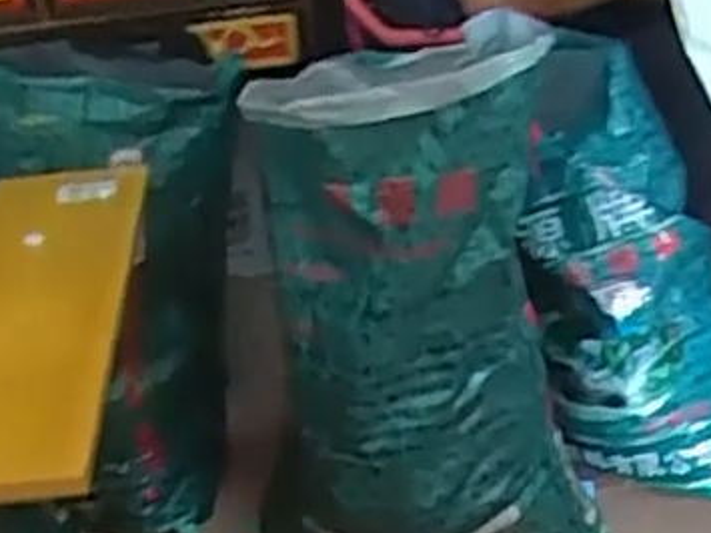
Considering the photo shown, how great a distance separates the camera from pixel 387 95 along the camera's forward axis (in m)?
1.072

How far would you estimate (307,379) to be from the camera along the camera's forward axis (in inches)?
46.05

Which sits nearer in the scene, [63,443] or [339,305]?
[339,305]

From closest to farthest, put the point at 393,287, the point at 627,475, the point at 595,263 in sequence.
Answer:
the point at 393,287
the point at 595,263
the point at 627,475

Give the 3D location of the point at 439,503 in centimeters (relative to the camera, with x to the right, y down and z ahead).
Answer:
(8.7, 24.7, 123.9)

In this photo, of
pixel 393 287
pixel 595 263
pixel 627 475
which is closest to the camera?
pixel 393 287

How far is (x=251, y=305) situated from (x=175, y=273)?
0.109 m

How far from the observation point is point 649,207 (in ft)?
4.255

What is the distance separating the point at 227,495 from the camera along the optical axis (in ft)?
4.673

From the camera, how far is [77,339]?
49.72 inches

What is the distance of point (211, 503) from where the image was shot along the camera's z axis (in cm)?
142.4

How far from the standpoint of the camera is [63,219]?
1157mm

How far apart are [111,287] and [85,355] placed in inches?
3.68

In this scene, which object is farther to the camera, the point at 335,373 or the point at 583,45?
the point at 583,45

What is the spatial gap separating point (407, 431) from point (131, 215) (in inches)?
13.97

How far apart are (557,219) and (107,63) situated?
19.89 inches

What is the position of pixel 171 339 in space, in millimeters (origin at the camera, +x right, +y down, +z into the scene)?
(-205, 81, 1320)

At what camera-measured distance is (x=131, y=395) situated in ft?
4.396

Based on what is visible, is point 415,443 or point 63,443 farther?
point 63,443

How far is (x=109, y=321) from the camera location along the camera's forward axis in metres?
1.265

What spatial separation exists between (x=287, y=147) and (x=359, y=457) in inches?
13.03

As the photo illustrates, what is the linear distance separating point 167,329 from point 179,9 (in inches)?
13.78

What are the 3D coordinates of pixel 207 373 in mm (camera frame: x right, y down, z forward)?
(-170, 123, 1363)
